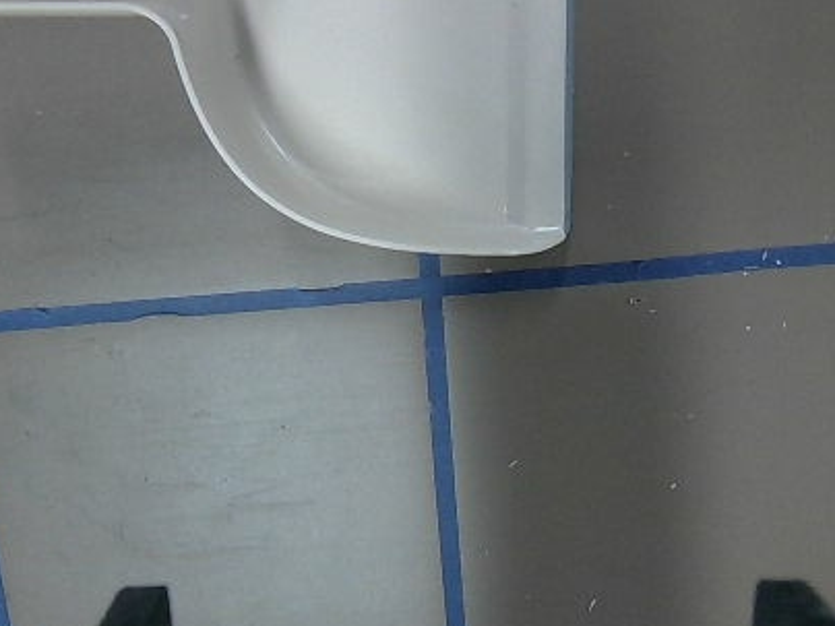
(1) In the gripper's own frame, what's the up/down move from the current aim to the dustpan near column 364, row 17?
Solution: Up by 130 millimeters
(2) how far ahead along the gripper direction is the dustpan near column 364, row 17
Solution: Approximately 300 millimeters
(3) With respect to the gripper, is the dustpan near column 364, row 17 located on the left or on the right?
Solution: Left
